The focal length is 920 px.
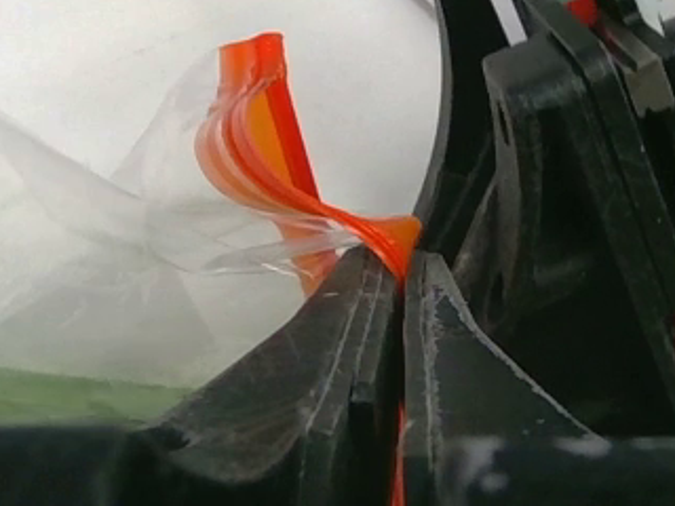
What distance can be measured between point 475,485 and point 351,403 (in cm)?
5.8

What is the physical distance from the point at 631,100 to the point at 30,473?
13.1cm

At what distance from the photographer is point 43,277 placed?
0.36 metres

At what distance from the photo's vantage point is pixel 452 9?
0.20 meters

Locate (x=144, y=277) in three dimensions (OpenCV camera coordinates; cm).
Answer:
(-7.2, 0.8, 36.1)

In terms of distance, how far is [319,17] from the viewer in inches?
18.30

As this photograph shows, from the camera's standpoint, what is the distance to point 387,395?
106 mm

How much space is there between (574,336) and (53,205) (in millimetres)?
256

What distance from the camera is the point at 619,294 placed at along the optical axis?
0.16 metres

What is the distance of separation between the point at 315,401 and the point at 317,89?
0.37 meters

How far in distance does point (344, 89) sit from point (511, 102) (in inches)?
12.08

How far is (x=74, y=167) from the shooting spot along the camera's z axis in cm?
38.1

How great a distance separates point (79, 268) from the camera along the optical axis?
36.1 cm

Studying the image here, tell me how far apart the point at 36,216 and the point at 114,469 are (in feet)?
1.14

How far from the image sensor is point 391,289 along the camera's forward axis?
0.414 feet

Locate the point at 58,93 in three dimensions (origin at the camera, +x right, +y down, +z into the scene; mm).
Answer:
(-118, -68, 397)

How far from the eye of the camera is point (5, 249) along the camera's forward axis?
359 mm

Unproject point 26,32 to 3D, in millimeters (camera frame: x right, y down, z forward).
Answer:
(-134, -97, 406)
